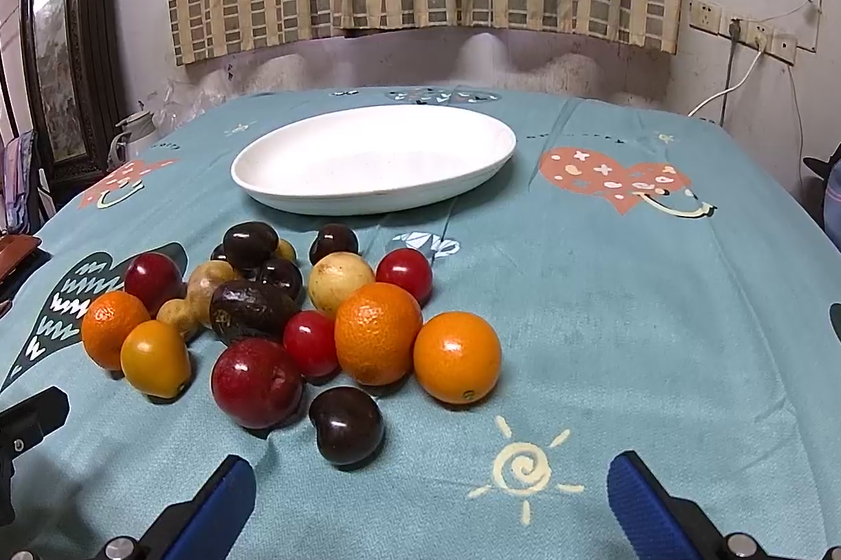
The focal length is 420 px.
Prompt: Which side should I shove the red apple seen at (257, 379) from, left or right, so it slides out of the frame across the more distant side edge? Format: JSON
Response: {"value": "left"}

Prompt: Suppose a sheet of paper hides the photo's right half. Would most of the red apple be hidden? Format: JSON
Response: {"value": "no"}

